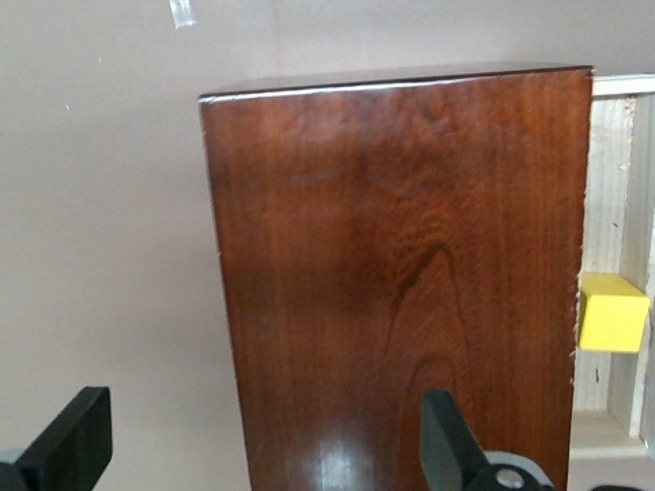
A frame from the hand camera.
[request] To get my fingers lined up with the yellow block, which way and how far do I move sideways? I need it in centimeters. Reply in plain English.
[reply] Looks like 26.0 cm to the right.
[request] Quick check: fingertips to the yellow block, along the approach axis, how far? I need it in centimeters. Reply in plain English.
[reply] It's 24.9 cm.
